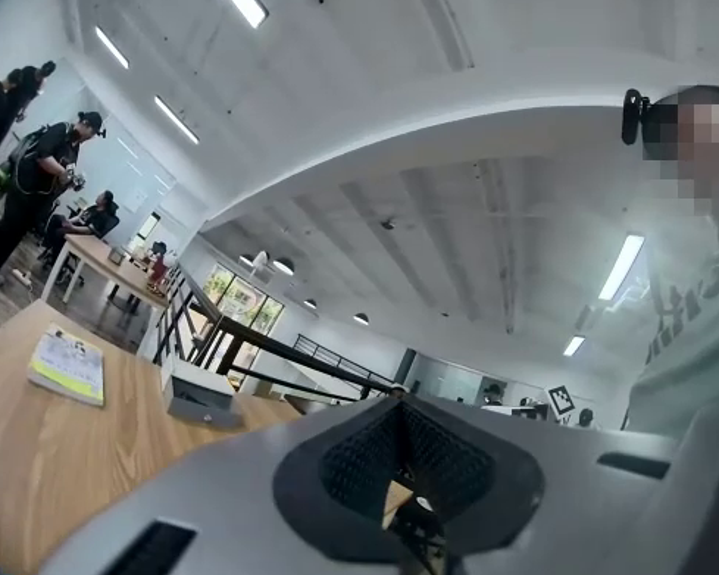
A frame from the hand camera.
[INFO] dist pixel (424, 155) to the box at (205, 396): 4.6ft.
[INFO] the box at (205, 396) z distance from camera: 2.2ft.
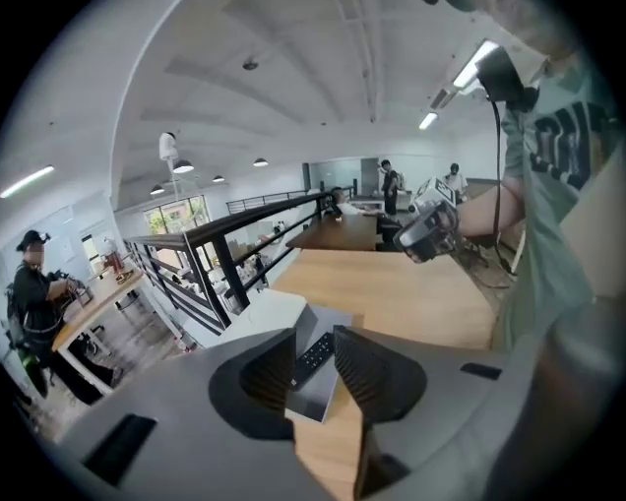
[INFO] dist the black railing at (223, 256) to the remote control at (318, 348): 2.1ft.
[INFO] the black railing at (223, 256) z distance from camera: 2.2ft.
